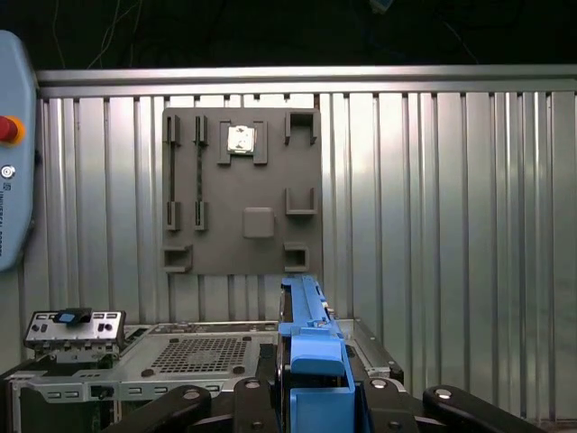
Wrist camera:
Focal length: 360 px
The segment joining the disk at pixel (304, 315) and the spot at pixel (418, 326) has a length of 0.371 metres.
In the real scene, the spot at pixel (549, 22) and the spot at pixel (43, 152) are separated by 1.679 metres, point to point.
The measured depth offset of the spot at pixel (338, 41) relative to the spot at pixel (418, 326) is 0.810 metres.
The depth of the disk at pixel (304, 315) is 0.167 metres.
